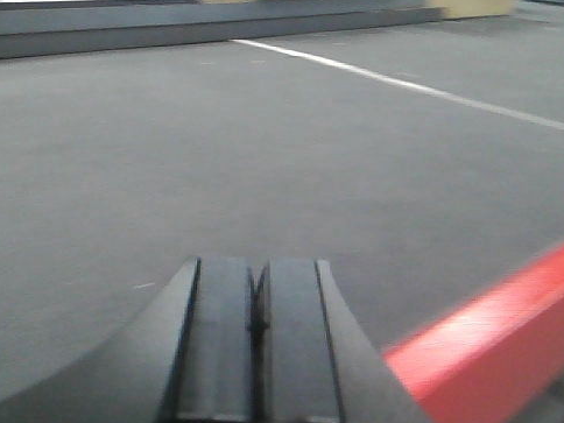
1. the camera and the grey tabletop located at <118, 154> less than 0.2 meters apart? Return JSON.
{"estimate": false}
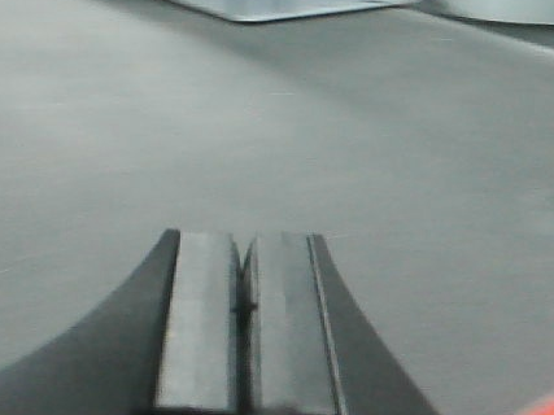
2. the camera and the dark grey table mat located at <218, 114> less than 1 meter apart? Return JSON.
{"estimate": true}
